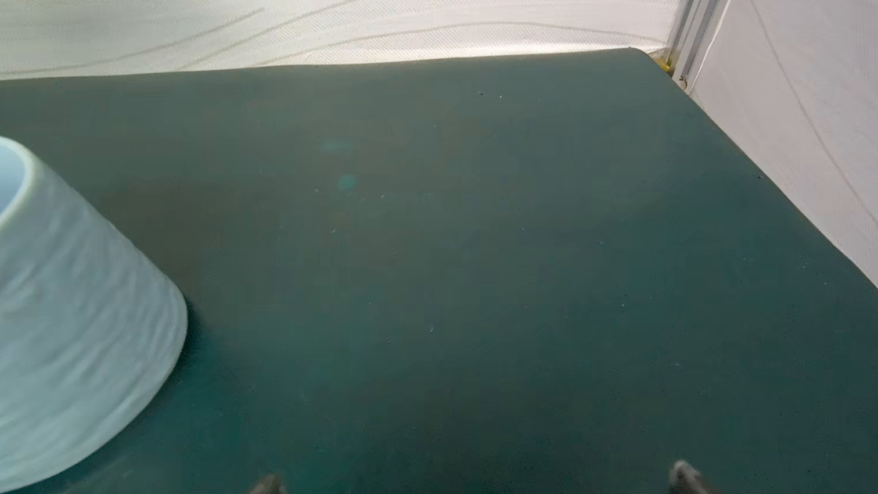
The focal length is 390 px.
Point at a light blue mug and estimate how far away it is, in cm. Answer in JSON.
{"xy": [24, 318], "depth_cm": 12.8}
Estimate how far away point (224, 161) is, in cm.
28.8
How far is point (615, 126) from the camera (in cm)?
34.4
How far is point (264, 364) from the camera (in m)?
0.190
